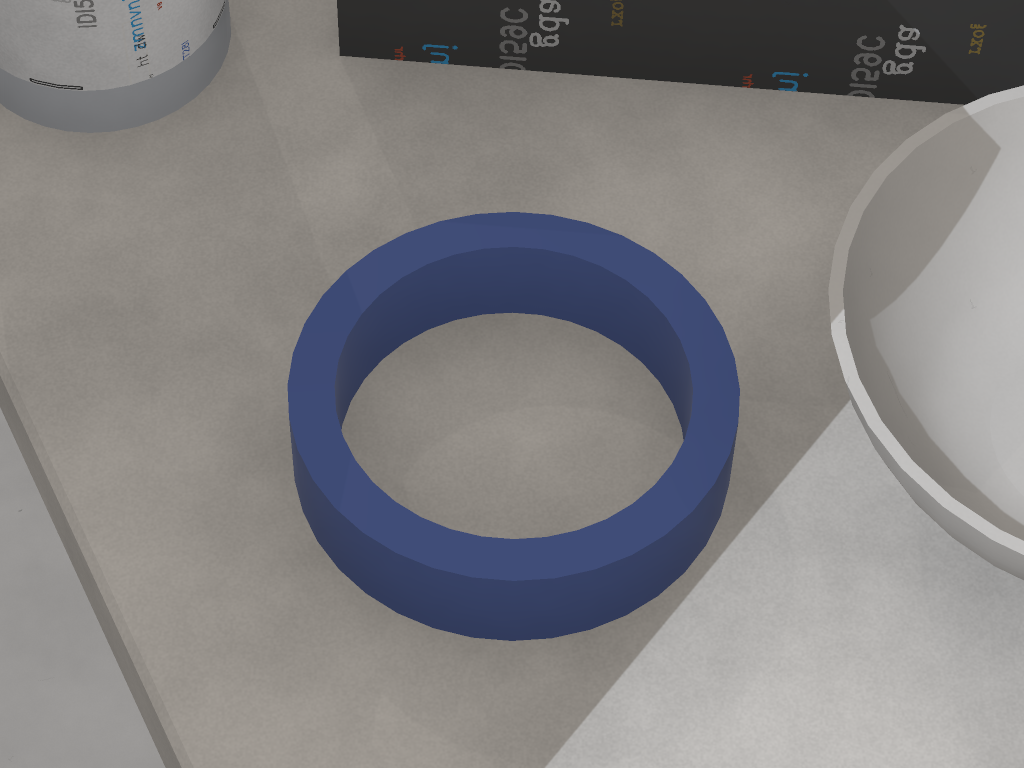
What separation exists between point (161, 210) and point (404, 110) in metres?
0.064

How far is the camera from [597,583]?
0.549m

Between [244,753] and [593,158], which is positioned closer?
[244,753]

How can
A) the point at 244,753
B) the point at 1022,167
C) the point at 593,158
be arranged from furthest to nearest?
the point at 593,158
the point at 1022,167
the point at 244,753

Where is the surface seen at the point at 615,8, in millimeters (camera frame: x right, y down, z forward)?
(24, -88, 633)

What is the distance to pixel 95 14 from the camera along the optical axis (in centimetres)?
60.8

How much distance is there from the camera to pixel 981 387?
596 mm

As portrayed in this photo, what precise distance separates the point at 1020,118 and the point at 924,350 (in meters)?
0.055

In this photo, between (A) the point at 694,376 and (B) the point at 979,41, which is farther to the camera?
(B) the point at 979,41

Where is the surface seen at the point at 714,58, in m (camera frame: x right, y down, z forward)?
(0.049, -0.078, 0.644)

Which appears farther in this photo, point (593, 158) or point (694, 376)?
point (593, 158)

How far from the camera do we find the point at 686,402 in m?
0.582

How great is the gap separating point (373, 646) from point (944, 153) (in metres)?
0.164

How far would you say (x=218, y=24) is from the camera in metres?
0.643

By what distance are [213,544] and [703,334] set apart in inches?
4.50

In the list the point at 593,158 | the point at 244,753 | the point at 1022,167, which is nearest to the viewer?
the point at 244,753

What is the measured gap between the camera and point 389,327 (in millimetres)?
596

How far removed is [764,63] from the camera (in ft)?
2.112

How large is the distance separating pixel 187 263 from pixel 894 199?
0.162 meters

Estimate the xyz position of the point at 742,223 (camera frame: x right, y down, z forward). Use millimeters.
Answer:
(54, -37, 628)

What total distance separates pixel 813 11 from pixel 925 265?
0.073 meters

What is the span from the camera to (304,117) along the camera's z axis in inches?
25.38

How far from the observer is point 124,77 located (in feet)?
2.057
